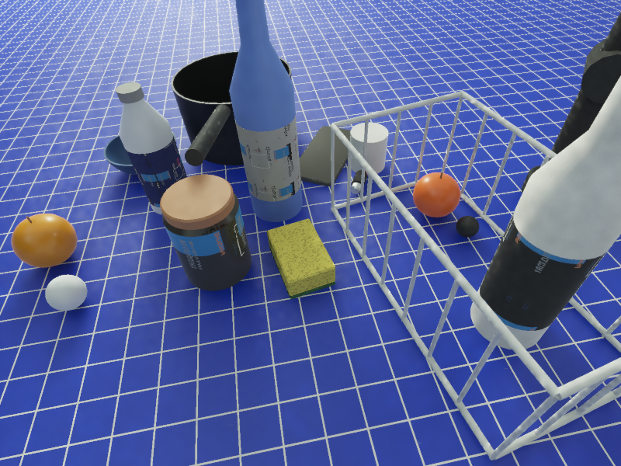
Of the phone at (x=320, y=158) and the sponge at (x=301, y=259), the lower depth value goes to the sponge.
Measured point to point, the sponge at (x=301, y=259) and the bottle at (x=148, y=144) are 247 mm apart.
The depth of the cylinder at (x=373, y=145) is 594 mm.
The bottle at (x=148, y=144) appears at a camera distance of 502 mm.
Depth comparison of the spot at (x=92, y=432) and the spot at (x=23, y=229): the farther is the spot at (x=23, y=229).
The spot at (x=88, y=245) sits 551 mm from the camera.
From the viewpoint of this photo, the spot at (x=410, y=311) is 456 mm away.
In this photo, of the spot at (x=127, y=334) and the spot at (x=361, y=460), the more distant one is the spot at (x=127, y=334).
